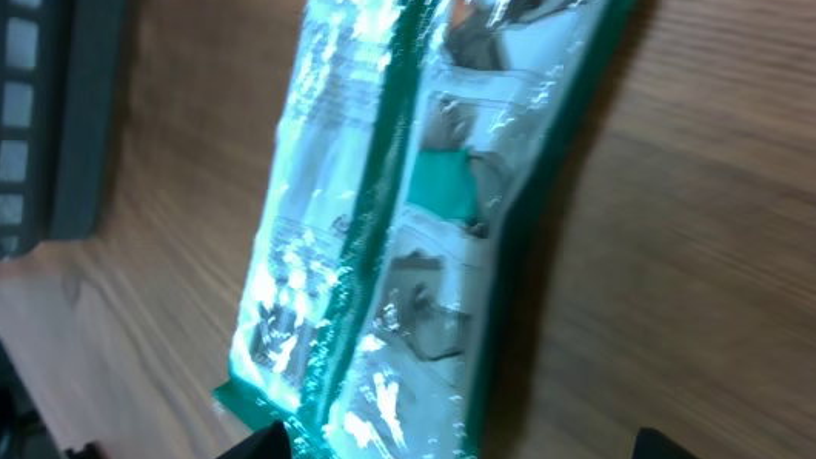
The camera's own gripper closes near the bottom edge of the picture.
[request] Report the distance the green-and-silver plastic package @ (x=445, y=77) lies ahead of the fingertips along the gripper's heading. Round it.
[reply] About 4 inches.
